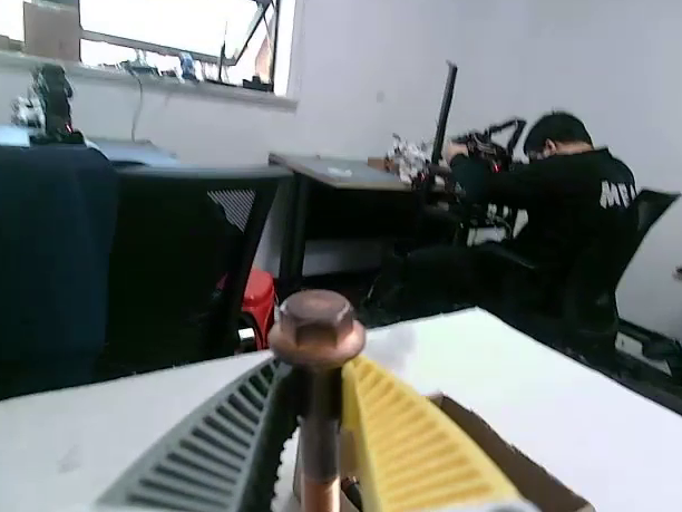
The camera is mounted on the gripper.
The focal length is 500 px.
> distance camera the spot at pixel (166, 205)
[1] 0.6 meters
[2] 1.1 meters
1
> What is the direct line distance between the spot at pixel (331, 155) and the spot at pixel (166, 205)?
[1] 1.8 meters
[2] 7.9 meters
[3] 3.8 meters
1
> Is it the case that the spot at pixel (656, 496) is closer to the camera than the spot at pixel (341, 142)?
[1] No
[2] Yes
2
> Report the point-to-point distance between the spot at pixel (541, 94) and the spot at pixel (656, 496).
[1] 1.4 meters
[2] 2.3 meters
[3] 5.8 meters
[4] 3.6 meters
2
